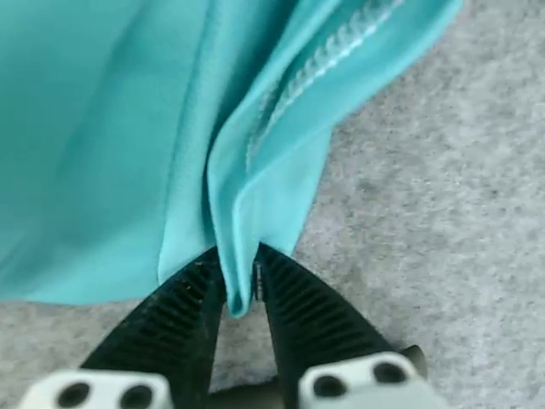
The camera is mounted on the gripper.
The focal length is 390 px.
- Camera distance of the spot at x=204, y=264?
- Its depth is about 11.3 cm.
- Camera distance of the spot at x=347, y=161?
- Its depth is about 11.6 cm.
- Camera distance of the spot at x=115, y=319?
- Its depth is about 12.5 cm.
- Camera distance of the spot at x=461, y=285?
- Its depth is about 14.4 cm.
